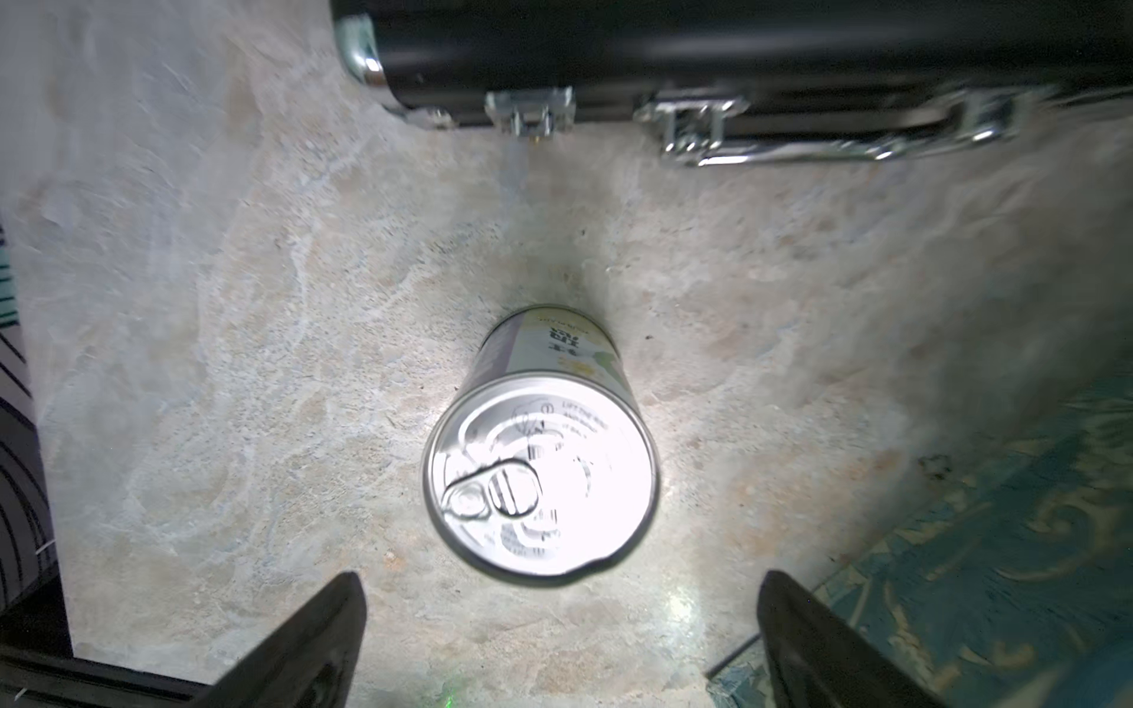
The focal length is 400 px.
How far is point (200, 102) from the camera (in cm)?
16.2
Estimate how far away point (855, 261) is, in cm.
18.1
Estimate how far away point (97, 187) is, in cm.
17.2
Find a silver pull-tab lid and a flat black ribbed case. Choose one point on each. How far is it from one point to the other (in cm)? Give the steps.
Silver pull-tab lid: at (543, 455), depth ≈ 12.2 cm
Flat black ribbed case: at (736, 53), depth ≈ 10.6 cm
Offset in the image plane ≈ 11.7 cm
Depth offset = 12.2 - 10.6 = 1.6 cm
Total distance = √(offset in the image plane² + depth offset²) = √(11.7² + 1.6²) = 11.8 cm
